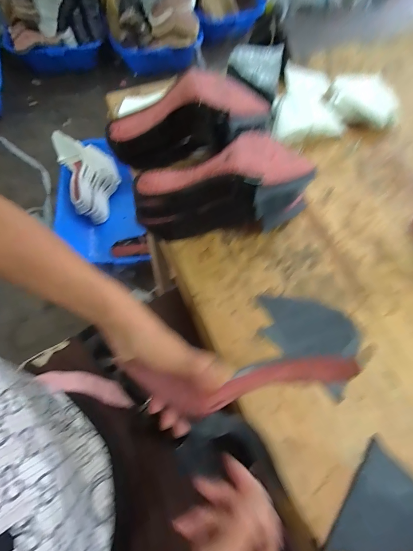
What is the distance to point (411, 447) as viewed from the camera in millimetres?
358

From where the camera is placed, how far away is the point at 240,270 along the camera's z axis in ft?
1.48

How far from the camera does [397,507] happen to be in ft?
1.09

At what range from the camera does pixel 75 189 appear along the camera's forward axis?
109.0 centimetres

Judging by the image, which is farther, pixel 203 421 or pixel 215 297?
pixel 215 297

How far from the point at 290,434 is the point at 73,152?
3.906ft

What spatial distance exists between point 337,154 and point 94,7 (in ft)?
5.58

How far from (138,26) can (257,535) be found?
1955 millimetres

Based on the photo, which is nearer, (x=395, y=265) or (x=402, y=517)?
(x=402, y=517)

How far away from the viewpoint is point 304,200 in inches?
19.83

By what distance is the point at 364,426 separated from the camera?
364 mm

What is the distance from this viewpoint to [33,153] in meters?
1.39

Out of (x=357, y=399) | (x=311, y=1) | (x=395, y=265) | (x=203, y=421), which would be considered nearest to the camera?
(x=203, y=421)

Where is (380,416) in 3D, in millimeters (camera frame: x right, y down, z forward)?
(225, 181, 368)

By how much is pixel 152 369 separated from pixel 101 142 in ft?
3.86

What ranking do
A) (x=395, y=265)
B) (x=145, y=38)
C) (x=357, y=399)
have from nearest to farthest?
(x=357, y=399) < (x=395, y=265) < (x=145, y=38)

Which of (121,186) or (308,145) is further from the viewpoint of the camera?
(121,186)

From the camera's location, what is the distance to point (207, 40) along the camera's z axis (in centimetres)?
165.2

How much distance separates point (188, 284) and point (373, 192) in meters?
0.40

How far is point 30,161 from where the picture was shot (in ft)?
4.41

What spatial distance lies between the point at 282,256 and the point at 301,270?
0.125 feet

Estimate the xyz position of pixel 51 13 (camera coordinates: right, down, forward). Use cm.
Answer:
(-79.8, -134.8, 146.9)

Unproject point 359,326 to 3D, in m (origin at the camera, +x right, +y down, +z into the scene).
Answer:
(0.225, 0.075, 0.420)
